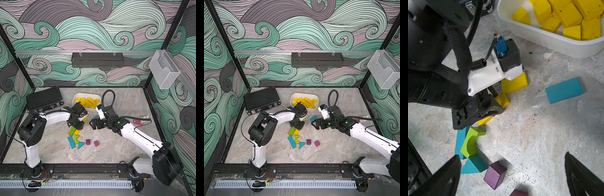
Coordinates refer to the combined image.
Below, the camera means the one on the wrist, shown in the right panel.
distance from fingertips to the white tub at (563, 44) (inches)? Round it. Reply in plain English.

Distance from the fingertips to the white tub at (563, 44): 7 inches.

